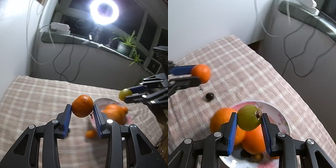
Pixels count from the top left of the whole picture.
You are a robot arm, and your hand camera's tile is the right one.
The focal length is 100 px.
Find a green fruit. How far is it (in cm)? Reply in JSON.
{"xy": [249, 117], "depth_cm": 10.9}
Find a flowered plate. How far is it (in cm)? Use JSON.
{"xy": [279, 115], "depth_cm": 23.2}
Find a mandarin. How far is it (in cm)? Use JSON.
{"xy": [201, 73], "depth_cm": 15.0}
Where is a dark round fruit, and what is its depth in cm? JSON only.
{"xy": [209, 96], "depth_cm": 25.5}
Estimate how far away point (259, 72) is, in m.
0.324
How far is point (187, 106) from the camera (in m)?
0.246
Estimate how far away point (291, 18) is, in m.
0.369
